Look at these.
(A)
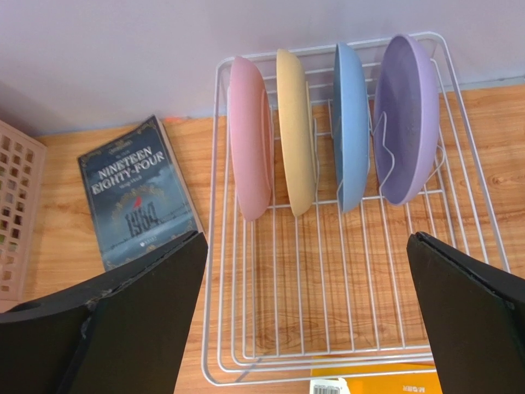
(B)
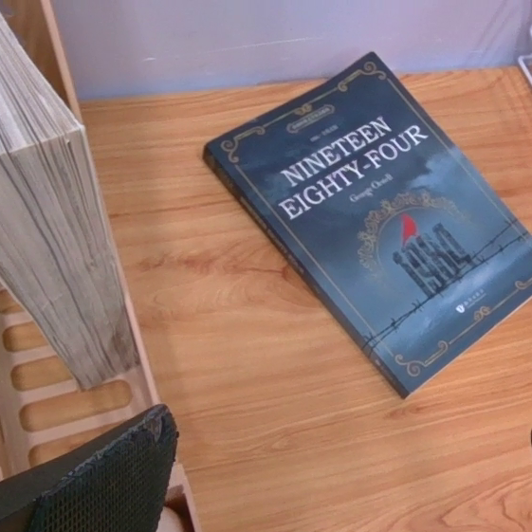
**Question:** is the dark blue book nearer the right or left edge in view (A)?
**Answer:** Left

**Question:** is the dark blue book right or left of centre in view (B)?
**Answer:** Right

